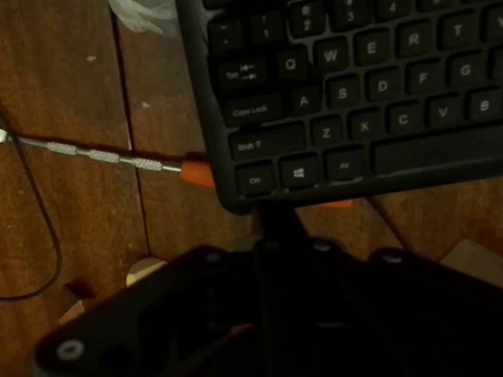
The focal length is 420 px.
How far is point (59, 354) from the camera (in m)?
0.083
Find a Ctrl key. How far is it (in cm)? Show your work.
Pixel: (255, 175)
Edge pixels: (237, 182), (274, 176)
Apparent size = sqrt((274 - 237)^2 + (182 - 176)^2) = 37 px
Real size ≈ 2.0 cm
Depth = focal length * real size / apparent size = 420 * 2.0 / 37 = 22.7 cm
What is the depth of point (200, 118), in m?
0.225
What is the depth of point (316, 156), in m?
0.225
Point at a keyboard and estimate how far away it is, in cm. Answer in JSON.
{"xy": [376, 78], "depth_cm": 20.6}
